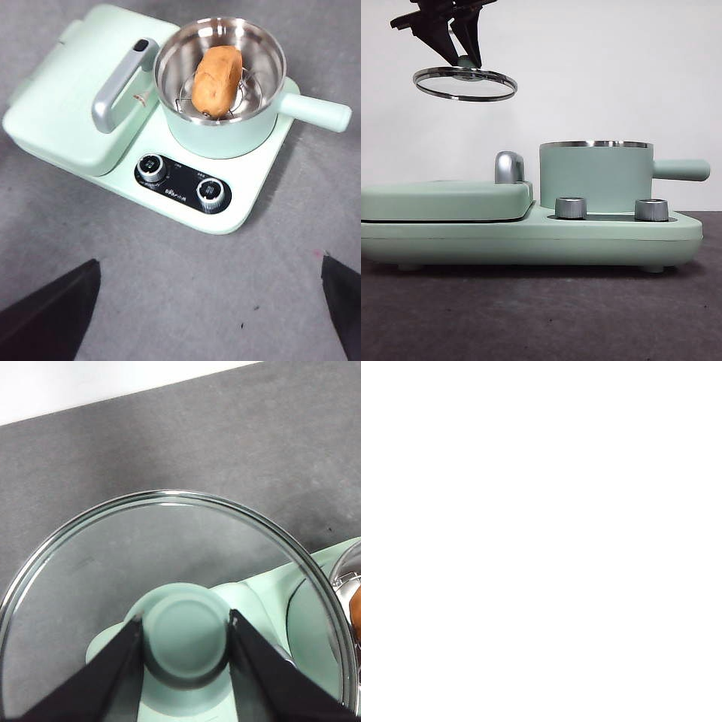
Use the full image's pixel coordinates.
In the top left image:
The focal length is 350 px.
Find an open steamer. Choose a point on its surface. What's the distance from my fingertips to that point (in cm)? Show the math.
Where the fingertips would meet: pixel (213, 270), depth ≈ 12.3 cm
Open steamer: pixel (220, 86), depth ≈ 40.7 cm
Ahead = object depth - fingertip depth = 40.7 - 12.3 = 28.4 cm
Right of the fingertips ≈ 1.0 cm
Down from the fingertips ≈ -14.4 cm
Total distance = √(ahead² + right² + down²) = √(28.4² + 1.0² + (-14.4)²) = 31.9 cm
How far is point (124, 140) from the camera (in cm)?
46.0
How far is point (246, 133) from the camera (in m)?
0.413
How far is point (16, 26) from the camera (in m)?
0.668
